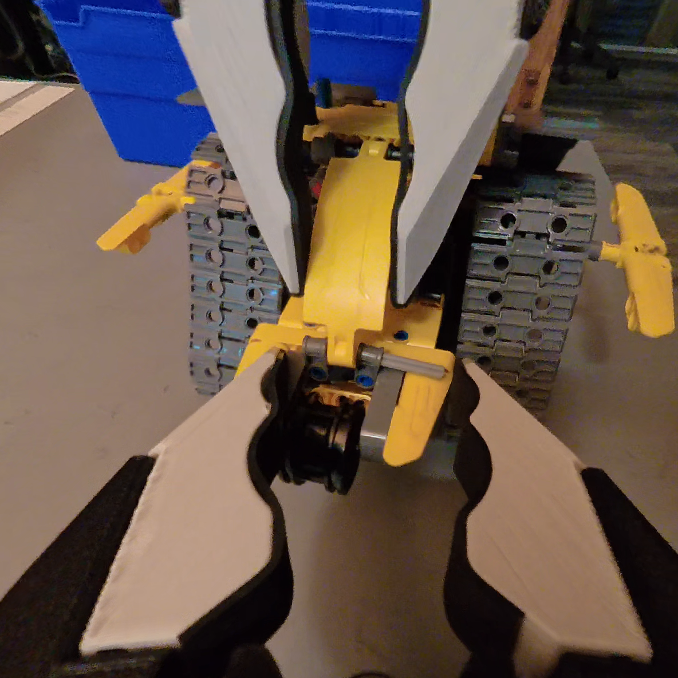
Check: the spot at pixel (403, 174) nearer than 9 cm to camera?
No.
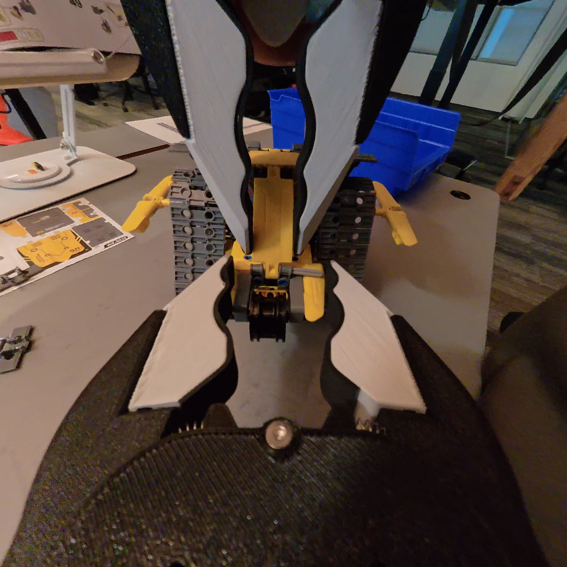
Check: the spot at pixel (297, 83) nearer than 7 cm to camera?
No.
